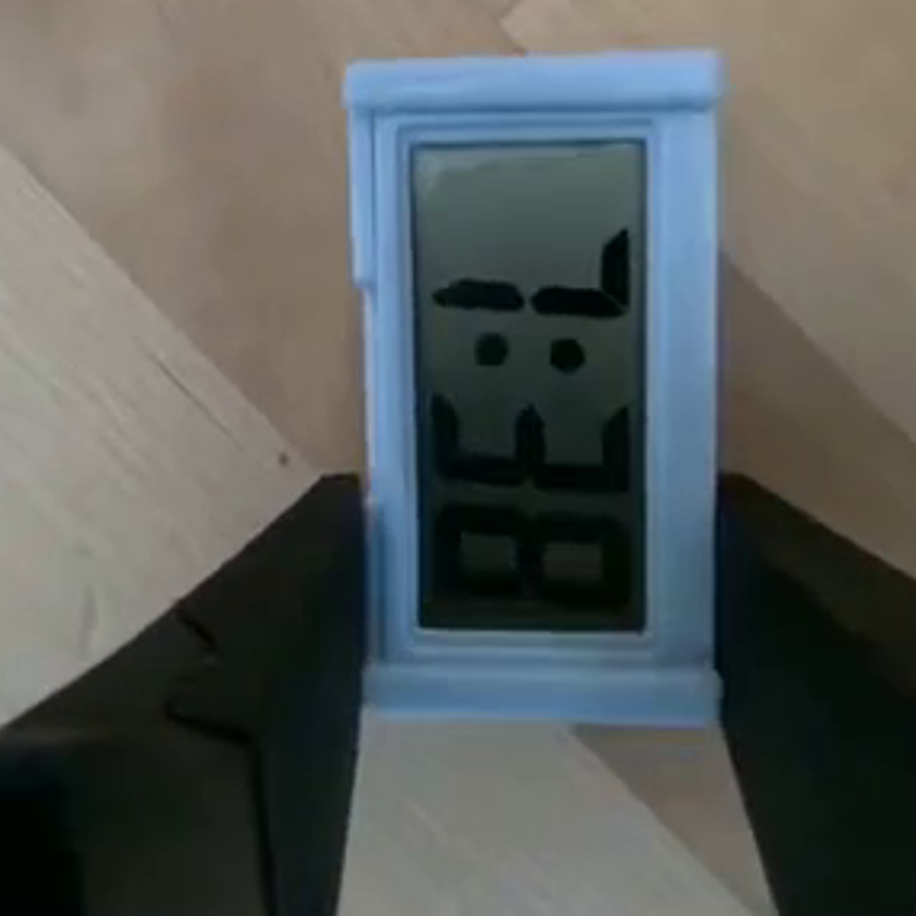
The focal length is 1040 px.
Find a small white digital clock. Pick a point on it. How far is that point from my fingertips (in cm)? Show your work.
Where the fingertips would meet: pixel (545, 523), depth: about 10.9 cm
Small white digital clock: pixel (530, 158), depth: about 8.8 cm
Ahead = object depth - fingertip depth = 8.8 - 10.9 = -2.1 cm
Right of the fingertips: about -0.3 cm
Down from the fingertips: about -3.4 cm
Total distance = sqrt(ahead^2 + right^2 + down^2) = sqrt((-2.1)^2 + (-0.3)^2 + (-3.4)^2) = 4.0 cm
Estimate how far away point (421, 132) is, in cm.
8.9
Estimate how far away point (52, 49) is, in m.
0.107
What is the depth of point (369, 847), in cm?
10.9
